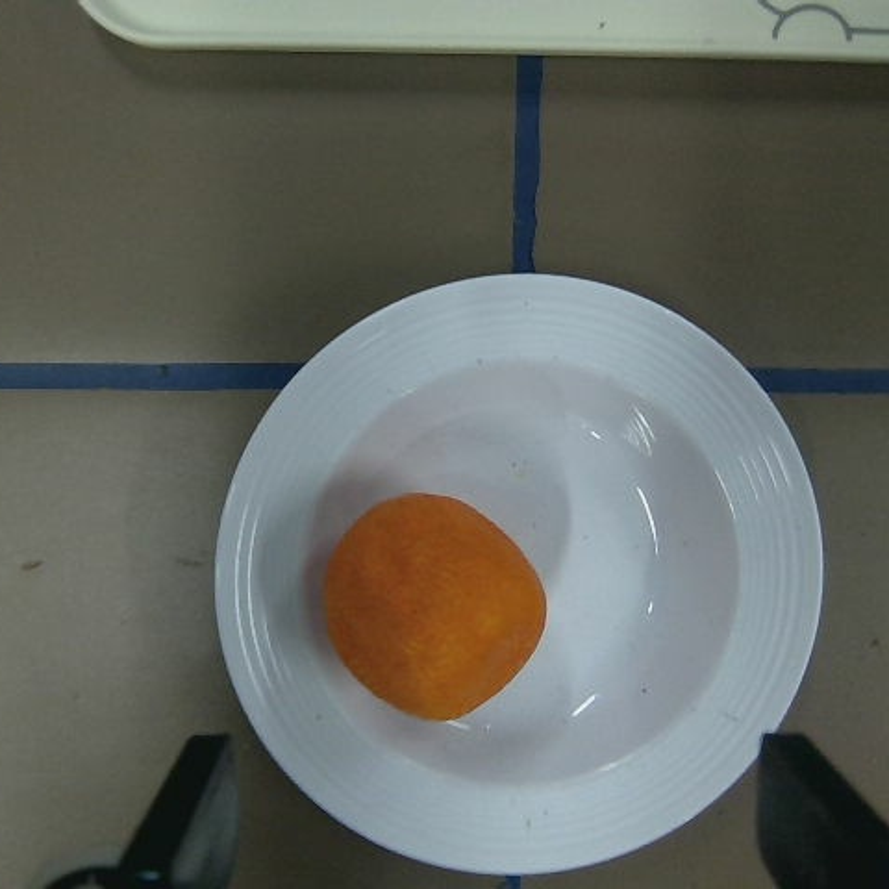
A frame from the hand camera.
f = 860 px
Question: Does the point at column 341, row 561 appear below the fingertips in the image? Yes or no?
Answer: No.

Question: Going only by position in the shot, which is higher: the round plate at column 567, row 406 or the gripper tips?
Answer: The round plate at column 567, row 406.

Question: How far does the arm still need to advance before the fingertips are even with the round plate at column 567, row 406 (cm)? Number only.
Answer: 19.0

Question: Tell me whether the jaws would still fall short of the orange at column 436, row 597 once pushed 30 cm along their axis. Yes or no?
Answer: No.

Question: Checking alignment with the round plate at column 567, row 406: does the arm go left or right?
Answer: right

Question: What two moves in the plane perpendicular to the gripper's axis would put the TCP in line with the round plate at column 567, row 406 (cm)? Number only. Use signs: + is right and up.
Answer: [4.6, 5.4]

